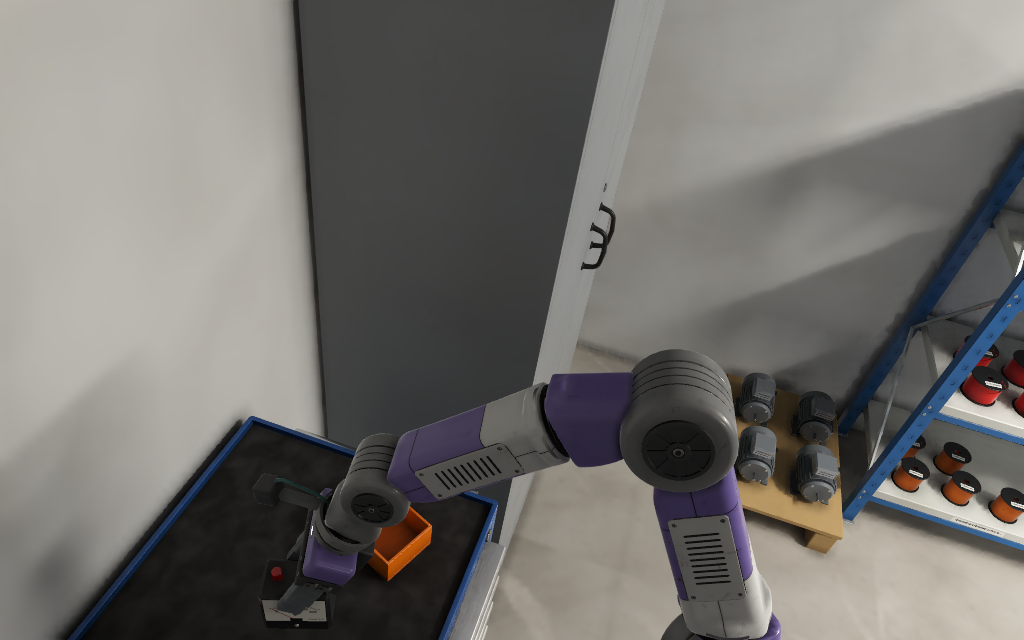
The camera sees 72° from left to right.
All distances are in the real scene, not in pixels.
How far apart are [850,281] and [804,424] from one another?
516 millimetres

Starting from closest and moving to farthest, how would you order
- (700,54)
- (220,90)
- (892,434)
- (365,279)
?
(220,90) → (365,279) → (700,54) → (892,434)

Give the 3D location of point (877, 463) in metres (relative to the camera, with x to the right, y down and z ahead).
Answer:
(1.167, 0.458, 2.266)

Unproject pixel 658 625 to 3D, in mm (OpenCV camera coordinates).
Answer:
(427, 890, 2066)

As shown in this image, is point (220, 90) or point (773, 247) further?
point (773, 247)

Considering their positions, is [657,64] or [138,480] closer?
[138,480]

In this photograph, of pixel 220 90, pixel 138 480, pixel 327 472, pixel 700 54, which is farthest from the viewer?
pixel 700 54

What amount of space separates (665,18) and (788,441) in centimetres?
148.7

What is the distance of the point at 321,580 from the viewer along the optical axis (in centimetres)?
74.5

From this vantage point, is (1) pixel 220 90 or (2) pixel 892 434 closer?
(1) pixel 220 90

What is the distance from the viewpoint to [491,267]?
121.1 cm

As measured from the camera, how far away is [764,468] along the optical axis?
2.284 m

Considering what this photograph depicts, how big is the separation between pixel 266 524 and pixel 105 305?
0.433m

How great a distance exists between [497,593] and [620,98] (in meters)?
1.445

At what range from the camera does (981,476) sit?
2.421m

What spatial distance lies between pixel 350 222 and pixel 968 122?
5.817 feet

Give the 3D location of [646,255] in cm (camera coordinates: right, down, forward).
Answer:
(48.8, -23.4, 257.3)

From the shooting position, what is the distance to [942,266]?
2235 millimetres

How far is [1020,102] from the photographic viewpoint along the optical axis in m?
1.921

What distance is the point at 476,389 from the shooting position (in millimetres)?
1412

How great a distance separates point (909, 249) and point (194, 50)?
7.121 feet

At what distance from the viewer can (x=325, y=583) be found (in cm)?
74.6

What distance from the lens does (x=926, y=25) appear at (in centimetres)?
187.9
